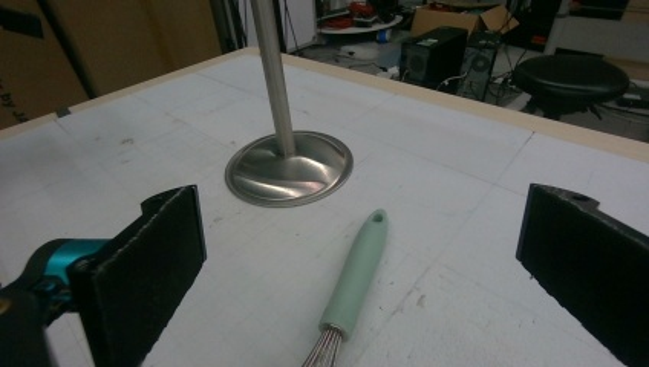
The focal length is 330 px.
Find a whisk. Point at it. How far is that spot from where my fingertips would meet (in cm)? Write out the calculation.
Where the fingertips would meet: pixel (350, 202), depth ≈ 11.2 cm
Whisk: pixel (337, 321), depth ≈ 20.4 cm
Forward = object depth − fingertip depth = 20.4 − 11.2 = 9.2 cm
Right of the fingertips ≈ -0.1 cm
Down from the fingertips ≈ 7.9 cm
Straight-line distance = √(forward² + right² + down²) = √(9.2² + (-0.1)² + 7.9²) = 12.1 cm
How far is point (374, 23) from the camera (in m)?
2.759
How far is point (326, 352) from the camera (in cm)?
19.9
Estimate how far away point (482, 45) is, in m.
1.555
